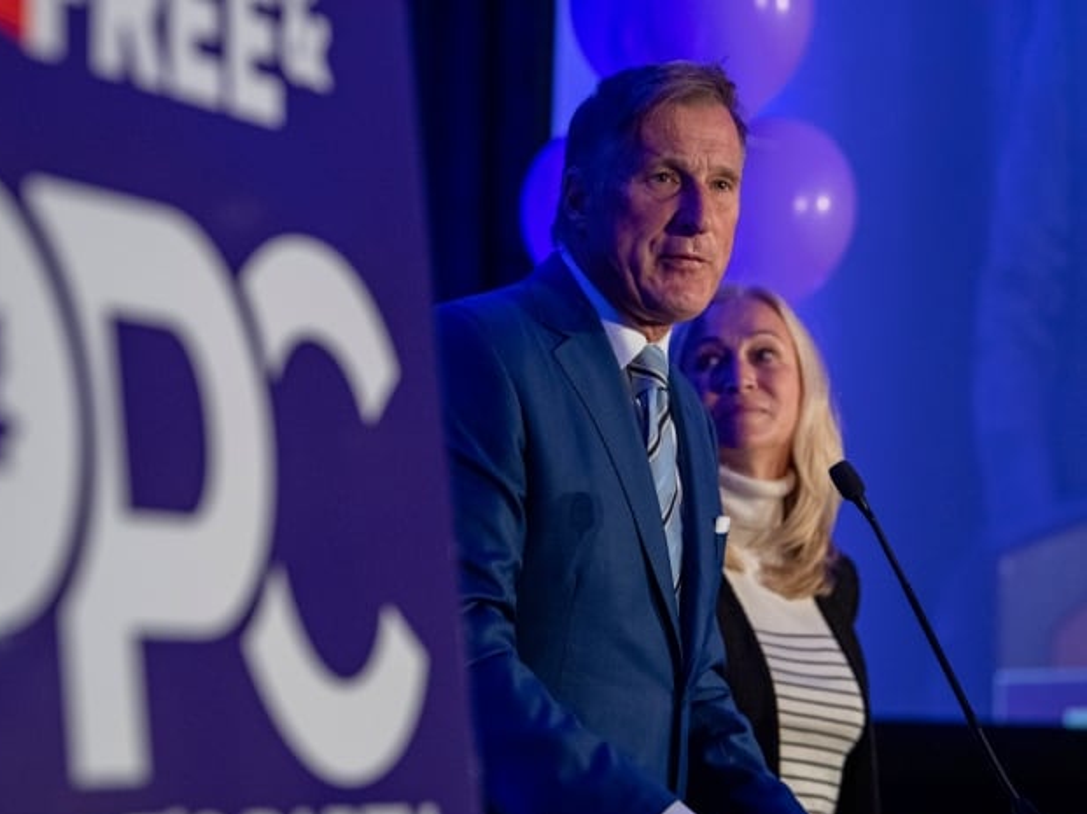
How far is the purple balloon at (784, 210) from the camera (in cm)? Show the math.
Edges: (811, 125), (783, 296)
Real span ≈ 27.6 cm
Apparent span = √((811 − 783)² + (296 − 125)²) = 173 px
Focal length ≈ 2230 px
Distance from the camera = focal length × real span / apparent span = 2230 × 27.6 / 173 = 355.8 cm
